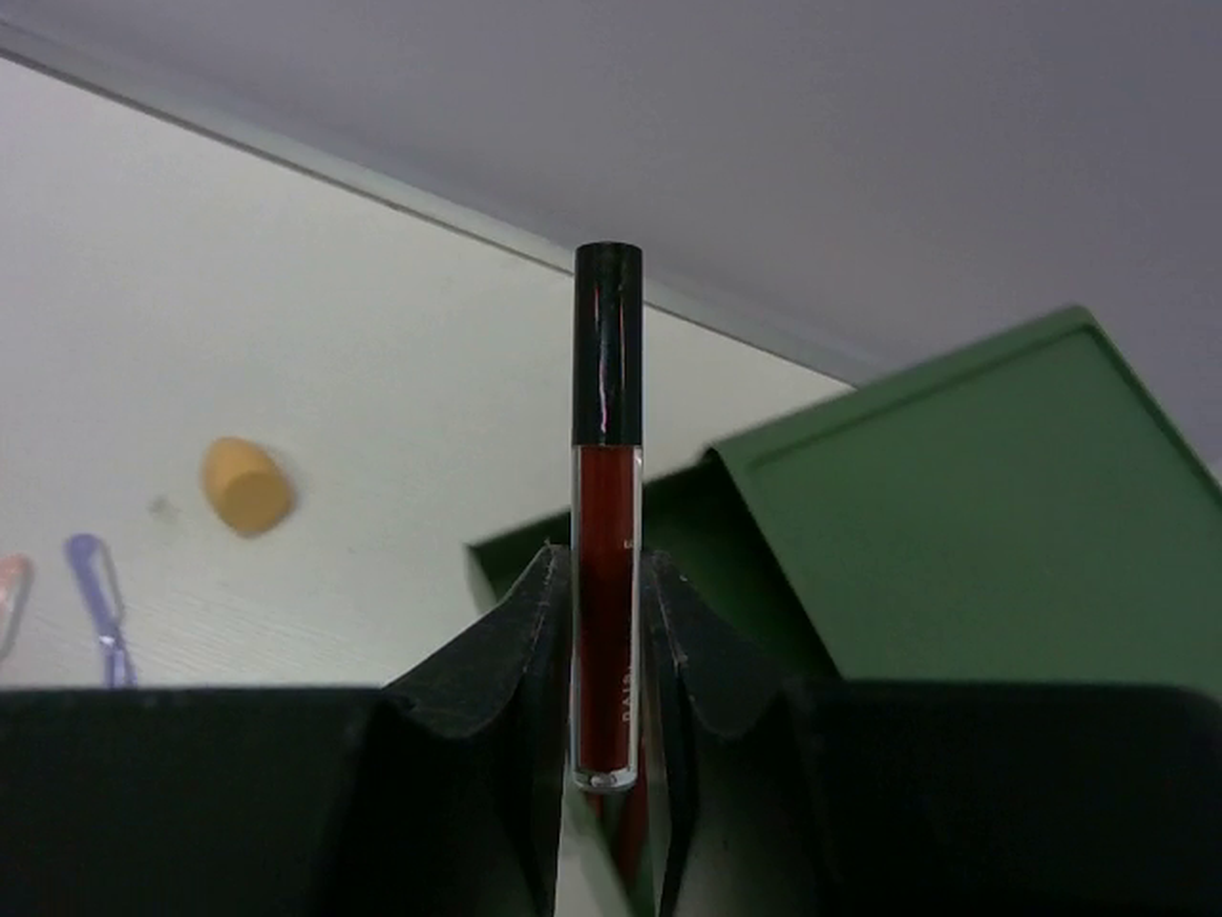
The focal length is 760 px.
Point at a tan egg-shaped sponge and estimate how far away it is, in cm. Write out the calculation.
Pixel: (249, 491)
Edge pixels: (208, 450), (279, 521)
Span in pixels = √((279 - 208)² + (521 - 450)²) = 100 px
Actual span ≈ 5.4 cm
Depth = focal length · actual span / span in pixels = 760 · 5.4 / 100 = 41.0 cm
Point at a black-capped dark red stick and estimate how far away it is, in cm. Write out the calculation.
Pixel: (608, 304)
Edge pixels: (603, 791), (609, 243)
Span in pixels = √((609 - 603)² + (791 - 243)²) = 548 px
Actual span ≈ 10.2 cm
Depth = focal length · actual span / span in pixels = 760 · 10.2 / 548 = 14.1 cm
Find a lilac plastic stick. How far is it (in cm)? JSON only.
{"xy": [86, 553], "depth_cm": 40.6}
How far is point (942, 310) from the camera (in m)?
0.519
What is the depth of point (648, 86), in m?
0.431
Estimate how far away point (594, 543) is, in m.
0.140
